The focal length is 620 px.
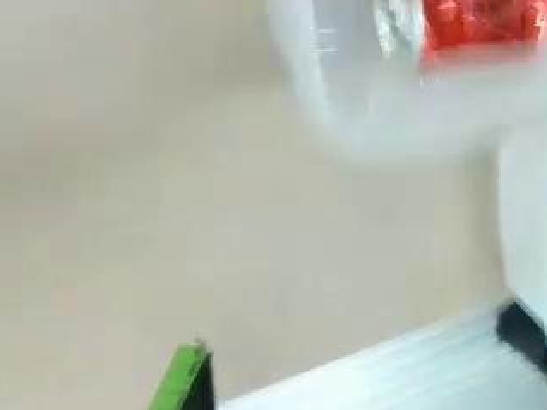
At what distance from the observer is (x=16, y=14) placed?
1.234 ft

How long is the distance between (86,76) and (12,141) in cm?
6.7

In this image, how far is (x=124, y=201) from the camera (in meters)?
0.443

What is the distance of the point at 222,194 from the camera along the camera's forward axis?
0.477m

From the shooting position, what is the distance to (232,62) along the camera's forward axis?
1.505 ft

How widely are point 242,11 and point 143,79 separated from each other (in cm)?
9.2

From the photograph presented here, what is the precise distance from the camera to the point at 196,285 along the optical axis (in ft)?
1.589

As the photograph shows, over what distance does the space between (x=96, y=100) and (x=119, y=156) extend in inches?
1.71

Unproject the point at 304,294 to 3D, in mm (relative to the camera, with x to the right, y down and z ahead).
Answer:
(26, 77, 535)

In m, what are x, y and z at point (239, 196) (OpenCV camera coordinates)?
(-0.027, -0.007, 0.485)

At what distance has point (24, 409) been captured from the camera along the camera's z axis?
436mm

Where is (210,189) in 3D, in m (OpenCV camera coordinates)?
(-0.049, -0.012, 0.473)

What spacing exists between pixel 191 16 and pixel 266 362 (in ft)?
0.968

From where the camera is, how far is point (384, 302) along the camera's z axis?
0.583 meters

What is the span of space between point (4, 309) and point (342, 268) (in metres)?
0.288

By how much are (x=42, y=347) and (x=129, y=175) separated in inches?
5.64

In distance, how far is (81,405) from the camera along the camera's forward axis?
45.8 cm

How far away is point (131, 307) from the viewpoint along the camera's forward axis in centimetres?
46.2
